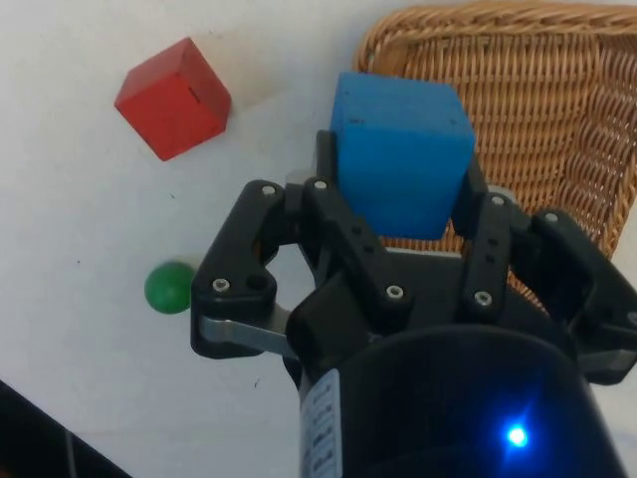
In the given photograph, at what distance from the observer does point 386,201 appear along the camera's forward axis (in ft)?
0.686

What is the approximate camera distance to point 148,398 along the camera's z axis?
0.651 m

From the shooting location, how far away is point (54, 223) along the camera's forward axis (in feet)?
1.626

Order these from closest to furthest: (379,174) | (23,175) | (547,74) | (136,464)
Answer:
(379,174)
(547,74)
(23,175)
(136,464)

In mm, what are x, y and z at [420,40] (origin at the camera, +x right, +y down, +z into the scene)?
(63, -132, 383)

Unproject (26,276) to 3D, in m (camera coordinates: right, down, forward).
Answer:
(-0.257, 0.023, 0.533)

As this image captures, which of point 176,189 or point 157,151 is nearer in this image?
point 157,151

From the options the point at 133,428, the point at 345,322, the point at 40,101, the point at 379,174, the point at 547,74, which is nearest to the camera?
the point at 345,322

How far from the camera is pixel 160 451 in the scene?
0.719 metres

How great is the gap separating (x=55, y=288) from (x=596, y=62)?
18.37 inches

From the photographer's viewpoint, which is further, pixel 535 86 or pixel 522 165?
pixel 522 165

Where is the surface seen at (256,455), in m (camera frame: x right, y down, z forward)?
(-0.077, 0.246, 0.726)

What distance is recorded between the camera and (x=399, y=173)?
0.665ft

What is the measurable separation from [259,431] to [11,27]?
0.480 m

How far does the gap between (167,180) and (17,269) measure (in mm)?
171

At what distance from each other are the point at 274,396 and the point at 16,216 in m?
0.312

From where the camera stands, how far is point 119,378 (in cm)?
62.8

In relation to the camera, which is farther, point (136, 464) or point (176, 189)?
point (136, 464)

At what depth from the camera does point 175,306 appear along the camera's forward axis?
19.70 inches

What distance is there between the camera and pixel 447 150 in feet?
0.650

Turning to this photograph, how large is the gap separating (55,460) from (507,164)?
122.5 centimetres

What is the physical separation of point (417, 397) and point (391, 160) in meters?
0.107

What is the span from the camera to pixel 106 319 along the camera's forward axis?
570 mm
